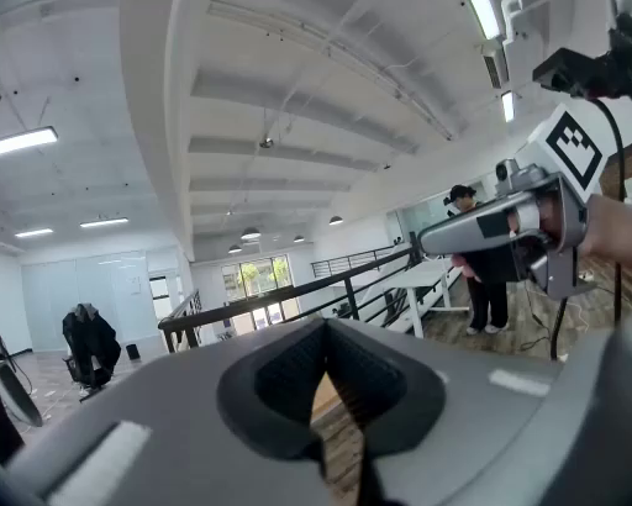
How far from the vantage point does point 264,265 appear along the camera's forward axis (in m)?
6.705

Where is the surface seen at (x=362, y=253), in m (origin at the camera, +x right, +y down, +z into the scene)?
(1.577, 0.036, 6.248)

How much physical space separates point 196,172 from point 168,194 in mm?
2629

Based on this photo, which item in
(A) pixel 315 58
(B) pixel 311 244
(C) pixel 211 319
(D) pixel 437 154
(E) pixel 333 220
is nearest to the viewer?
(C) pixel 211 319

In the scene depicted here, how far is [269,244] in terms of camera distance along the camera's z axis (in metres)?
6.689

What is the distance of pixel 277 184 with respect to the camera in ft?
16.190

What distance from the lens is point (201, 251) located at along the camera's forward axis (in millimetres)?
6270

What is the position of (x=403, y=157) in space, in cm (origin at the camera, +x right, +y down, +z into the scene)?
(259.5, -283.0, 476.4)

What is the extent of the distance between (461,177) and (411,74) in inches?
120.25

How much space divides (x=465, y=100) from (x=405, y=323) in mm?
4200

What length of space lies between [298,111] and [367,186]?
162.29 inches

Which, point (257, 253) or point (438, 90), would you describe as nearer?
point (438, 90)

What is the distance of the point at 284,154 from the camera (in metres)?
3.653

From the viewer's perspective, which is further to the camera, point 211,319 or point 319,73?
point 319,73

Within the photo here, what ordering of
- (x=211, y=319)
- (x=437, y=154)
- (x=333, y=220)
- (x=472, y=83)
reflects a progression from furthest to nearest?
(x=333, y=220), (x=437, y=154), (x=472, y=83), (x=211, y=319)

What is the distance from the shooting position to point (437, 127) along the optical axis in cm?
299.6

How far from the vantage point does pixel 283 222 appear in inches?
271.21

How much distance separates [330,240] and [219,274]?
4276mm

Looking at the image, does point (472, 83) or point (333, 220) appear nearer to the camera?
point (472, 83)

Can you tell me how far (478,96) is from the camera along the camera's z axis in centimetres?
209.5

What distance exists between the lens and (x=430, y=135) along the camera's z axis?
3.740m

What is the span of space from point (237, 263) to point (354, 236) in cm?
430.7

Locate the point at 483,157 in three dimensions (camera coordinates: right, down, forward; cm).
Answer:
(391.8, -215.4, 305.4)
